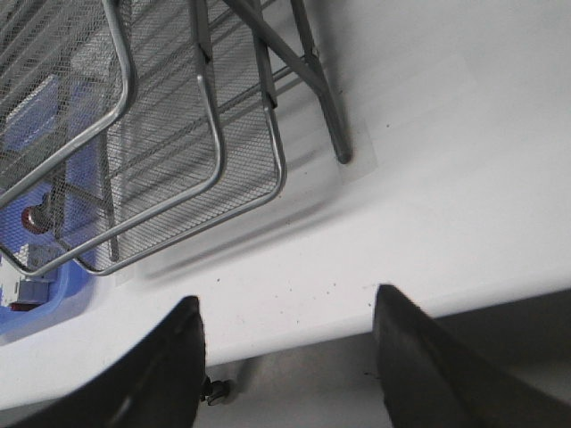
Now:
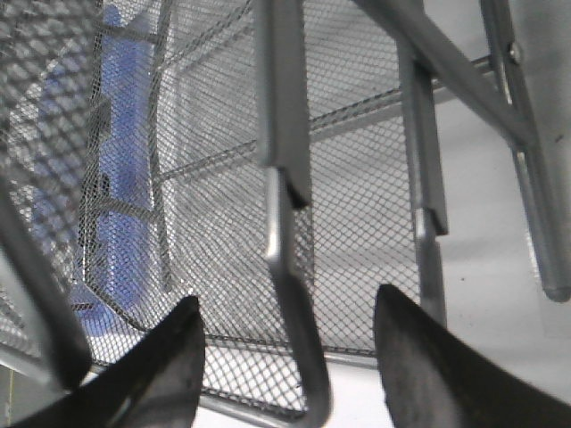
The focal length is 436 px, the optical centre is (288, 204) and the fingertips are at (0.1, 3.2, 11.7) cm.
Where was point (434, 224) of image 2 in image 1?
[270, 101]
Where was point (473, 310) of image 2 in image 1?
[311, 186]
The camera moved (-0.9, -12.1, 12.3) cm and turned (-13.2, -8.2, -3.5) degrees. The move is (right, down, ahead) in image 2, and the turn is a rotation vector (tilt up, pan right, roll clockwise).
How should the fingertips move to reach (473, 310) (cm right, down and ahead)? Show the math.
Match in image 1: (311, 186)
Lens distortion: small
With the camera's turn undone = (311, 186) rotated by (13.2, 8.2, 3.5) degrees = (381, 85)
Disparity in y = 85 - 310 = -225 px
Pixels from centre = 85 - 204 = -119 px
Depth = (focal length * move down - pixels from centre * move ahead) / disparity = (436 * (-12.1) - (-119) * 12.3) / (-225) = (-5275.6 - (-1463.7)) / (-225) = -3811.9 / (-225) = 16.9 cm
Right of the camera = (x - centre x) * depth / focal length = (473 - 288) * 16.9 / 436 = 7.2 cm
Down from the camera = (y - centre y) * depth / focal length = (310 - 204) * 16.9 / 436 = 4.1 cm
Offset = (right, down, depth) - fingertips = (7.2, 4.1, 16.9) - (0.1, 3.2, 11.7) = (7.1, 0.9, 5.2) cm
Between the fingers? no
